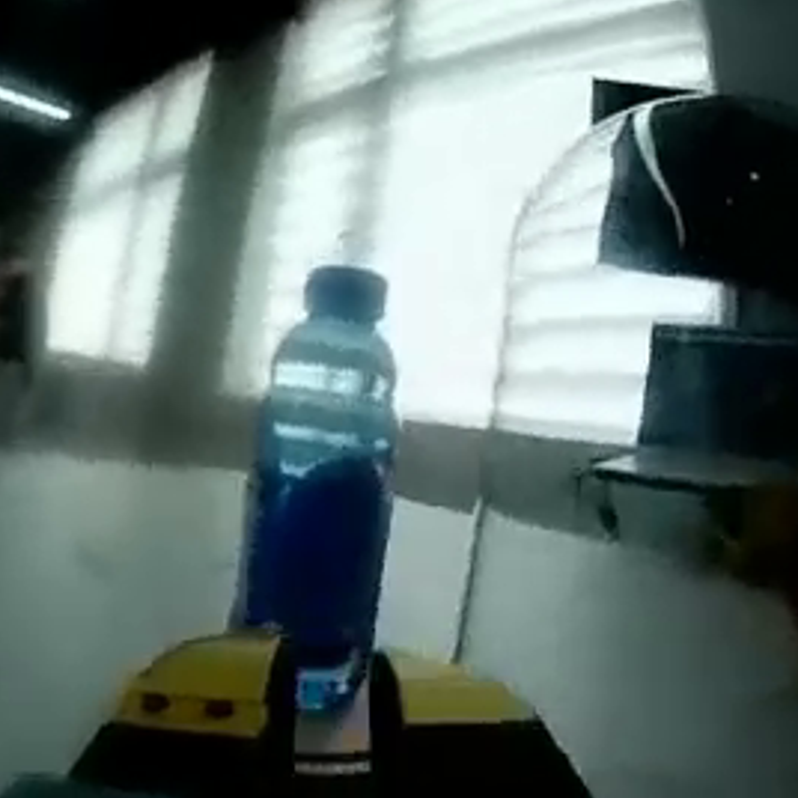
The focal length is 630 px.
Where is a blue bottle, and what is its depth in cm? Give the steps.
Position in the image: (326, 433)
Edge pixels: (250, 478), (392, 496)
Size in pixels = √((392 − 250)² + (496 − 478)²) = 143 px
Physical size ≈ 6.6 cm
Depth = focal length × physical size / size in pixels = 630 × 6.6 / 143 = 29.1 cm
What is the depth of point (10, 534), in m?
0.560
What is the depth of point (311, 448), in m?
0.271
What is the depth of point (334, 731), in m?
0.256
